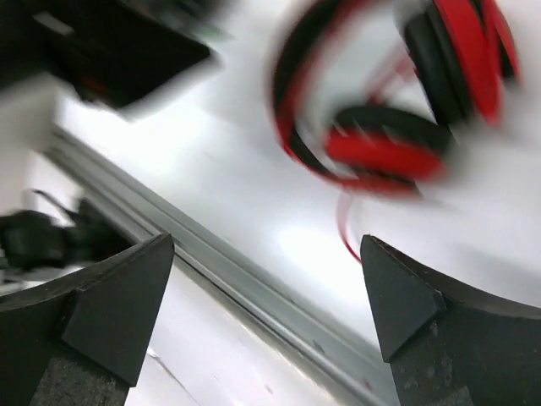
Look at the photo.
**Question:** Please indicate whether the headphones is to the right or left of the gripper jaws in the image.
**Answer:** right

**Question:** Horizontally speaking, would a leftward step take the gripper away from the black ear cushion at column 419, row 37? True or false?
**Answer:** true

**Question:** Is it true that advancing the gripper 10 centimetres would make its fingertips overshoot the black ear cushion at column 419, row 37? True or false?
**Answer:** false

